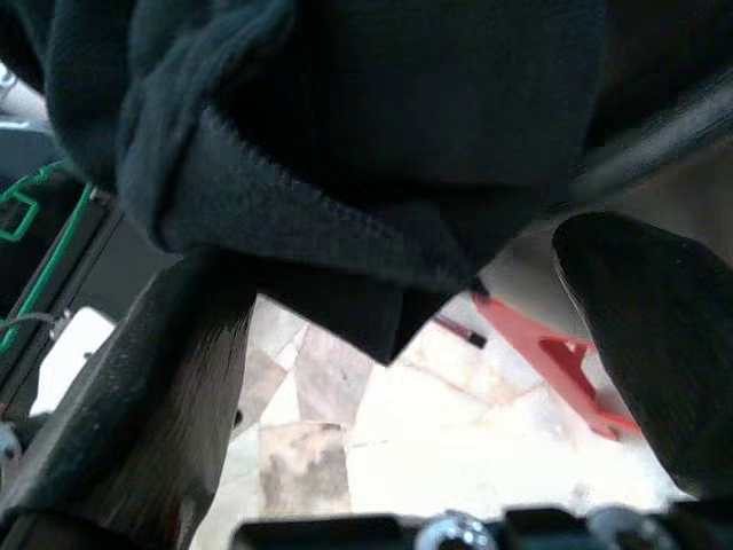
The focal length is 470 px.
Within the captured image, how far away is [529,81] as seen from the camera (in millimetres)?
72

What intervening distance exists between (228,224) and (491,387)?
2.678ft

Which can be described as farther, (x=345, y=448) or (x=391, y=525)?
(x=345, y=448)

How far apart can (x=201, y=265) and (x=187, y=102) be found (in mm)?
24

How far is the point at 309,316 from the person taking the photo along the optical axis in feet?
0.33

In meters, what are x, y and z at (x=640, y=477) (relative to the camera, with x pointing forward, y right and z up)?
(0.608, 0.361, -0.278)

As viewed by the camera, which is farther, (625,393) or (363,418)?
(363,418)

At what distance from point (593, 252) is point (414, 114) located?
0.133 feet

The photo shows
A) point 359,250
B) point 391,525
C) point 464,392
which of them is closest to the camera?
point 391,525

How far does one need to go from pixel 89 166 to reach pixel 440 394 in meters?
0.85

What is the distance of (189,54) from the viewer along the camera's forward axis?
7.1 cm

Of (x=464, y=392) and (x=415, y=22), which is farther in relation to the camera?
(x=464, y=392)

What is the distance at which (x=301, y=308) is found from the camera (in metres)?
0.10

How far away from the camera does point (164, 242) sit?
8.3cm

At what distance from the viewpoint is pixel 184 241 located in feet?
0.27

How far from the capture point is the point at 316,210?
70 millimetres

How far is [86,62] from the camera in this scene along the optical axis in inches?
3.80

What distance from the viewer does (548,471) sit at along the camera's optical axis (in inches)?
27.58

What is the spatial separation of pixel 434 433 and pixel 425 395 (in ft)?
0.25

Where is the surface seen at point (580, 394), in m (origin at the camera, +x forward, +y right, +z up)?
(0.447, 0.207, -0.124)

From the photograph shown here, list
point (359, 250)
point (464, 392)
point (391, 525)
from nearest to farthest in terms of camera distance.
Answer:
point (391, 525) → point (359, 250) → point (464, 392)

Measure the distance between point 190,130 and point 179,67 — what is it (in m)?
0.01

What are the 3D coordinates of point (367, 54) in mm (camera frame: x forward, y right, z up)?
(72, 0, 33)
